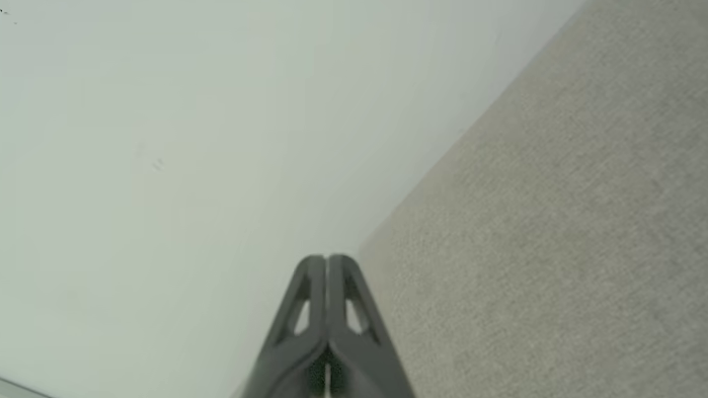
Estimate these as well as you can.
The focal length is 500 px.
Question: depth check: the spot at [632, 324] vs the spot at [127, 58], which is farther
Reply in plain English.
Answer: The spot at [127, 58] is further.

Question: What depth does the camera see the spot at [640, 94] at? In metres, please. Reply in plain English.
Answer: I'd estimate 0.286 metres.

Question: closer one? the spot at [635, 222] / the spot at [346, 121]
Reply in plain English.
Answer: It's the spot at [635, 222].

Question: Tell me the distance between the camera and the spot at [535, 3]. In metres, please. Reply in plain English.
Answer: The spot at [535, 3] sits about 0.582 metres away.

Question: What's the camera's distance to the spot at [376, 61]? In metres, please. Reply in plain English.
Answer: Approximately 0.623 metres.

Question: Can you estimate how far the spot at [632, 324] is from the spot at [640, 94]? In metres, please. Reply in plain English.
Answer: Roughly 0.139 metres.

